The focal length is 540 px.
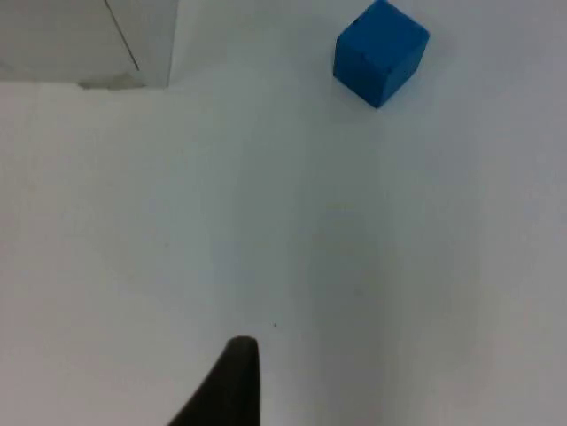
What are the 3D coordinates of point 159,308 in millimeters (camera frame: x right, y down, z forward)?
(-88, 57, 390)

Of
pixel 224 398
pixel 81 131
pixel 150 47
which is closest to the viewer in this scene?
pixel 224 398

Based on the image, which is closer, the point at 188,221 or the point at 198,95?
the point at 188,221

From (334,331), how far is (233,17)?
0.281 m

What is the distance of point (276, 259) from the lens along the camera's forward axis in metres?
0.400

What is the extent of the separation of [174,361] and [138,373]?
0.025 meters

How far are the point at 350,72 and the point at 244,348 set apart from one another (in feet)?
1.147

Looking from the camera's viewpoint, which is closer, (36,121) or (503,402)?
(503,402)

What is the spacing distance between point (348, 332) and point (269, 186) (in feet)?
0.411

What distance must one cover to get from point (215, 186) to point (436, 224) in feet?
0.559

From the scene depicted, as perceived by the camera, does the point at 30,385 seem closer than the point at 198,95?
Yes

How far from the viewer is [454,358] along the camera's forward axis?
375mm

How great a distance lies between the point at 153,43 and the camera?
0.405 meters

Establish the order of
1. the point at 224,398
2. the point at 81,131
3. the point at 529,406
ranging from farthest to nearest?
1. the point at 81,131
2. the point at 529,406
3. the point at 224,398

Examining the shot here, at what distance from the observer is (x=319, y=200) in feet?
1.359

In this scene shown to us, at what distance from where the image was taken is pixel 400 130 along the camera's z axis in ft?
1.417

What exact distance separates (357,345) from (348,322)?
1.7 centimetres

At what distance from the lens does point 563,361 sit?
14.71 inches

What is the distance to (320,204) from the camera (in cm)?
41.3

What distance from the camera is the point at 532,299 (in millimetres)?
387

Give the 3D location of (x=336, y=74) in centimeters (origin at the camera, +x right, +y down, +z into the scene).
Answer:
(4.4, -12.5, 44.2)

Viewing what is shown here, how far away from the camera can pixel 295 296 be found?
0.391 m

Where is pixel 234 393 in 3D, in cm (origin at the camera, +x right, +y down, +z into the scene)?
(-0.8, 2.7, 9.0)
